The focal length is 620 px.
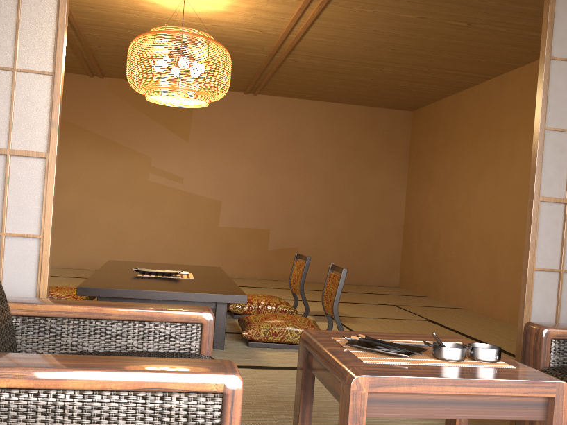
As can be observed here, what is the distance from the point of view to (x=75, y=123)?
791 centimetres

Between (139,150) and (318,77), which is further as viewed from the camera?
(139,150)

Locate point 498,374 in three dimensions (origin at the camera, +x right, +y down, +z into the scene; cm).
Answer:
(51, 39, 146)

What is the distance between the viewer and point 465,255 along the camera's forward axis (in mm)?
6871

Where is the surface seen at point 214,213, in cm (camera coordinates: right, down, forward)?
(-92, 2, 824)

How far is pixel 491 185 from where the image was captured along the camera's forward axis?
21.2 ft

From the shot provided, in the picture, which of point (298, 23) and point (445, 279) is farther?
point (445, 279)

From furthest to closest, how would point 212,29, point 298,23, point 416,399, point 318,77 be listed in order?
point 318,77 → point 212,29 → point 298,23 → point 416,399

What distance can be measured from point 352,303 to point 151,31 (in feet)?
11.5

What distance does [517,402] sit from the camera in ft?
4.73

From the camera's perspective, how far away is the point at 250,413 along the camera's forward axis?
2586mm

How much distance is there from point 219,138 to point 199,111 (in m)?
0.44

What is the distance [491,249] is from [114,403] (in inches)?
226

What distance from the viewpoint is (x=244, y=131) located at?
27.3ft

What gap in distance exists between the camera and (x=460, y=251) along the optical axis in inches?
275

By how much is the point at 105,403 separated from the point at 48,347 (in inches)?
30.9

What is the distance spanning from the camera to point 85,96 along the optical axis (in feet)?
26.0

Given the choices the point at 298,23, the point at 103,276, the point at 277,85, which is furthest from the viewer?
the point at 277,85

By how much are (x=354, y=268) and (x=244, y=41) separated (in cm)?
385

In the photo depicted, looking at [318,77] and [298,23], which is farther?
[318,77]

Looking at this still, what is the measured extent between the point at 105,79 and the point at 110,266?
3.87 metres

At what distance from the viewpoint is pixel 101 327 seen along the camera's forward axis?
184 cm

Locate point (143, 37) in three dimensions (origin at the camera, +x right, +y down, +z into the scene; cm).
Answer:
(-101, -126, 447)
